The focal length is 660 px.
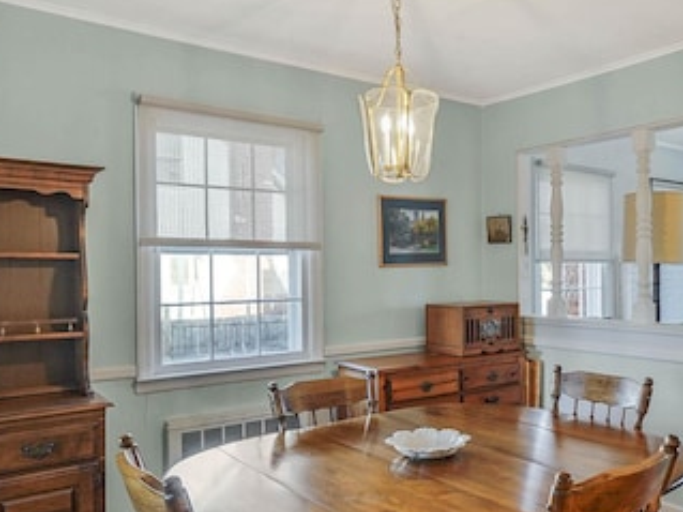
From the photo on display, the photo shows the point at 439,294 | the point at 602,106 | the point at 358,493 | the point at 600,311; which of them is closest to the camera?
the point at 358,493

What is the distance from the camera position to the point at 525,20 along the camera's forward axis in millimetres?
3151

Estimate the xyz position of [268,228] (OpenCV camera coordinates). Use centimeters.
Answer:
(-38, -15, 380)

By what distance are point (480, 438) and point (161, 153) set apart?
2159 millimetres

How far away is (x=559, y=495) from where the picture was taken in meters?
1.33

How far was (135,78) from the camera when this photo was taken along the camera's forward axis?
3.46 meters

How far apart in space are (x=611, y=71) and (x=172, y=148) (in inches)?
97.5

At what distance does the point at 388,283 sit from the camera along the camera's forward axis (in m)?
4.24

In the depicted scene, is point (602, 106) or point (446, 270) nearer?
point (602, 106)

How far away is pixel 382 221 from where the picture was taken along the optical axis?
4209mm

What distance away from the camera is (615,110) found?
3698 mm

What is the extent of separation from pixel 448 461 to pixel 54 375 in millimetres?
1942

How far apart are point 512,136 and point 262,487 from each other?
321cm

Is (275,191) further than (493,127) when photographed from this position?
No

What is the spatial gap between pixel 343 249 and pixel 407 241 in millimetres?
488

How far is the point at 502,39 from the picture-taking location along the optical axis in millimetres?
3420

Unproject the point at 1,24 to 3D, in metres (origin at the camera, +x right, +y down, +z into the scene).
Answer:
(-1.44, -1.00, 3.17)

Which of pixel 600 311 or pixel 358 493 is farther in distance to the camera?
pixel 600 311

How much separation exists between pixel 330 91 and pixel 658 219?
7.24ft

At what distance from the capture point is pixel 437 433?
7.43 ft

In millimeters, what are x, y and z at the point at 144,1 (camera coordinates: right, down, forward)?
(-852, -1136, 3176)

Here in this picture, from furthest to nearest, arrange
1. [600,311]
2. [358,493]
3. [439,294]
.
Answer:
1. [600,311]
2. [439,294]
3. [358,493]

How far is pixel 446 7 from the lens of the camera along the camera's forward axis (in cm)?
304
